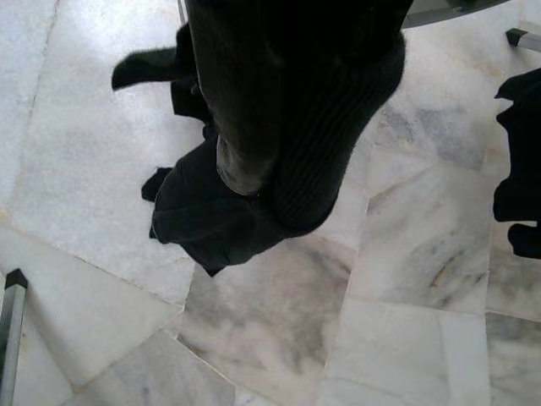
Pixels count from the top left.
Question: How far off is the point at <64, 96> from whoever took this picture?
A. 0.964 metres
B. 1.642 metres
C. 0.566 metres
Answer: C

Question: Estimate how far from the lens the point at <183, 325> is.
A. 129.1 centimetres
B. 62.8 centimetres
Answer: B

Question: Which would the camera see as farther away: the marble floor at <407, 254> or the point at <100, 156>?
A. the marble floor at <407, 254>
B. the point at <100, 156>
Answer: A

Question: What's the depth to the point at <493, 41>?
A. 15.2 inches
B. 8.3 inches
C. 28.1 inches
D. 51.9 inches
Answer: C

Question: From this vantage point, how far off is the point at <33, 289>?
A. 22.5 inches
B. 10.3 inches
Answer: A

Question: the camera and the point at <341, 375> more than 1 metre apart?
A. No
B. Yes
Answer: A

